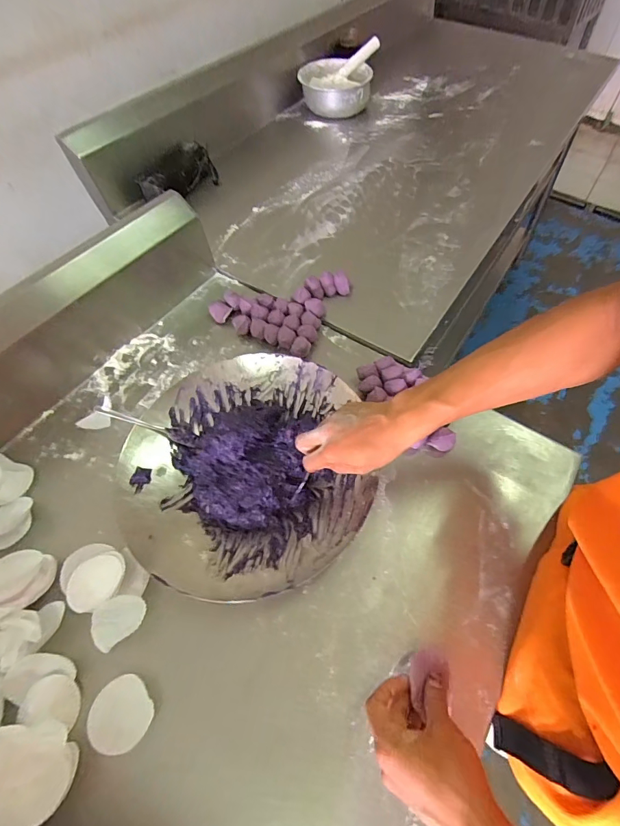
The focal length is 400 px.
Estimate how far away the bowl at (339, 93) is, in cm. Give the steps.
Edge pixels: (296, 77), (373, 77)
Actual size ~ 20.8 cm
Size in pixels = 373 - 296 = 77 px
Depth = focal length * actual size / size in pixels = 400 * 20.8 / 77 = 108.1 cm
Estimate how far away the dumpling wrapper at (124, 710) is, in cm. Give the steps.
Edge pixels: (120, 675), (120, 755)
Actual size ~ 7.9 cm
Size in pixels = 755 - 675 = 80 px
Depth = focal length * actual size / size in pixels = 400 * 7.9 / 80 = 39.5 cm
